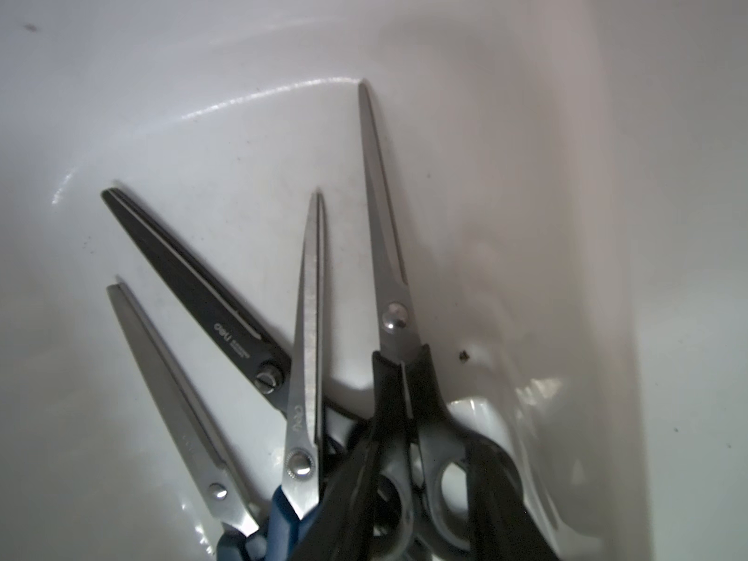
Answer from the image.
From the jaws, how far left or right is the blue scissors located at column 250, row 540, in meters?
left by 0.061 meters
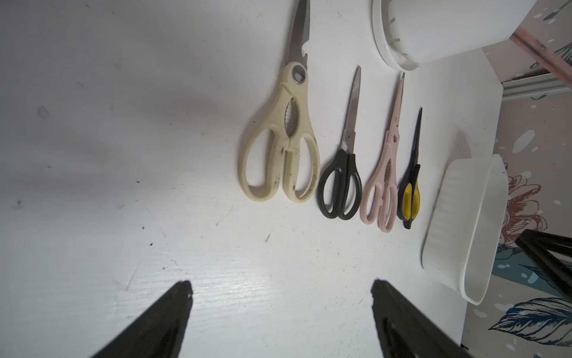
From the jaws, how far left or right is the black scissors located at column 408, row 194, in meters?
right by 0.193 meters
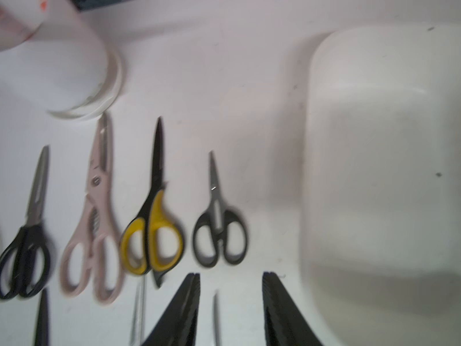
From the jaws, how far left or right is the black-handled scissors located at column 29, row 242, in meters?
left by 0.225 meters
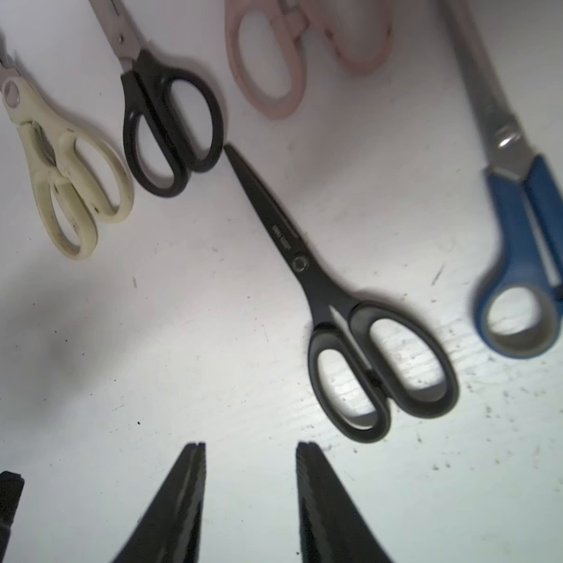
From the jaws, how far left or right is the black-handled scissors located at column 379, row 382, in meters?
right by 0.073 meters
